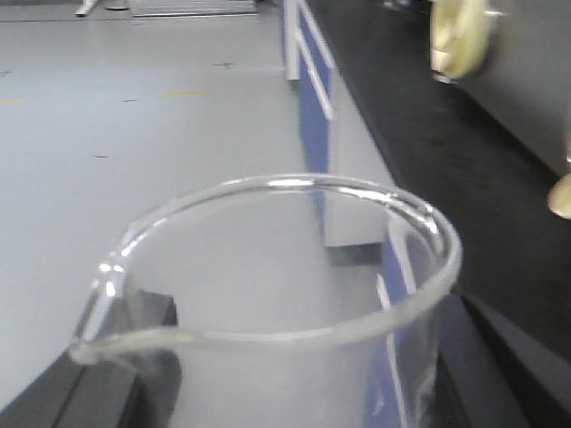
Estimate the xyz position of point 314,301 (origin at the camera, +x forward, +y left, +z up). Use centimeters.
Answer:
(16.0, -0.9, -2.6)

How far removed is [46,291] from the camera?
5.302ft

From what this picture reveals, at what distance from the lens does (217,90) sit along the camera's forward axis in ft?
9.520

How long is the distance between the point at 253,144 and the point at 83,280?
1.001 m

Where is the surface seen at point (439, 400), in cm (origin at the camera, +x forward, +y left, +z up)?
(9.2, -2.6, -3.2)

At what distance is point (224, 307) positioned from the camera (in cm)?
12.8

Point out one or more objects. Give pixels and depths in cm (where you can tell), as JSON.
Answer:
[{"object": "spout", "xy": [100, 307], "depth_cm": 9.9}, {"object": "beaker", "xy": [283, 359]}]

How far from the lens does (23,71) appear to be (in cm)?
317.8

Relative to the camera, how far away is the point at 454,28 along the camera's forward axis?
2.680 feet

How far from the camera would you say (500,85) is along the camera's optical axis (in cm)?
72.1

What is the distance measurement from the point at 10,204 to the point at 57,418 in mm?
2164

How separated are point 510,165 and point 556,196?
0.199 metres

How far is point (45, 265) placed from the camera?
5.633 feet

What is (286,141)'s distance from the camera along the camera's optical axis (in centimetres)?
238.6

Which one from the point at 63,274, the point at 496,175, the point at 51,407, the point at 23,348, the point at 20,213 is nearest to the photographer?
the point at 51,407

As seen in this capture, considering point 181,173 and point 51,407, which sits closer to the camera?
point 51,407

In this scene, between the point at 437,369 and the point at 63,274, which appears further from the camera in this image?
the point at 63,274

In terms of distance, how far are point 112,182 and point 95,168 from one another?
14.9 cm
